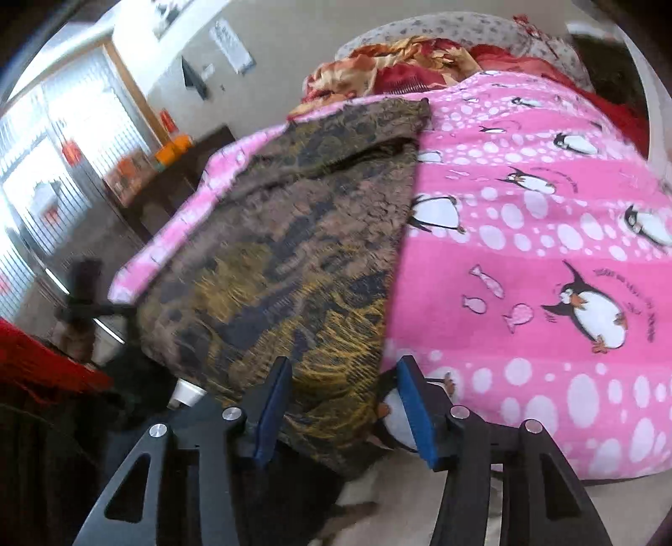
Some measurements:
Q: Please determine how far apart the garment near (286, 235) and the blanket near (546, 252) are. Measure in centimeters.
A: ~22.7 cm.
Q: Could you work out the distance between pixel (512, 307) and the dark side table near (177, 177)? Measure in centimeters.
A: ~200.5 cm.
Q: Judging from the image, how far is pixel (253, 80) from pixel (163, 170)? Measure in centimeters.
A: ~87.4 cm.
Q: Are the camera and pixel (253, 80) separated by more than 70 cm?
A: Yep.
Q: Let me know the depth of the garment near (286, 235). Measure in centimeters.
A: ~25.3 cm.
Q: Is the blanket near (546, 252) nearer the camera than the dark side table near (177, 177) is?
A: Yep.
